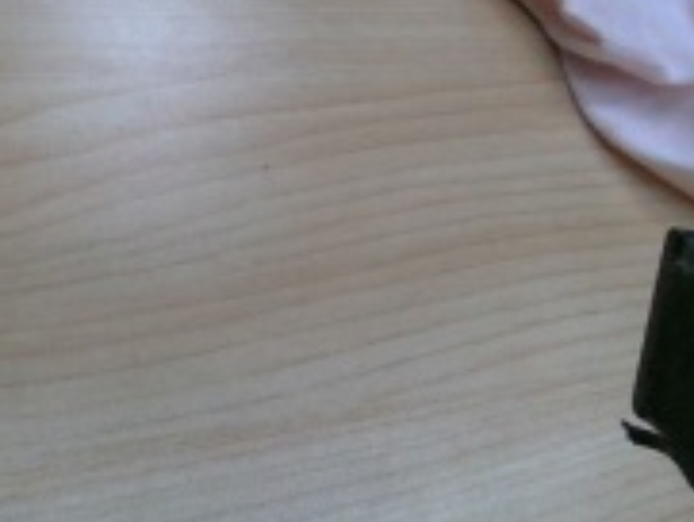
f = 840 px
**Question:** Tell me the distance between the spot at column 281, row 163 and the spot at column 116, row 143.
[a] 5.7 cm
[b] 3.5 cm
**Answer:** b

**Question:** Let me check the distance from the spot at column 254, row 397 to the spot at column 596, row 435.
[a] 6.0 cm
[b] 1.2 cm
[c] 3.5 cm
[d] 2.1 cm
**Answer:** a

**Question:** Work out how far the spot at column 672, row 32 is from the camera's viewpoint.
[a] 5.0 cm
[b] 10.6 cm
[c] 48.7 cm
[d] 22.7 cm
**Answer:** d

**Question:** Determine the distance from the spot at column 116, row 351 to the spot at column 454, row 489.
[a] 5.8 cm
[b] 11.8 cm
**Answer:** a

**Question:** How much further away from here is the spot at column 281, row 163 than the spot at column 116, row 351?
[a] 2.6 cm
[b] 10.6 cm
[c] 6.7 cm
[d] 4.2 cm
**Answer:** d

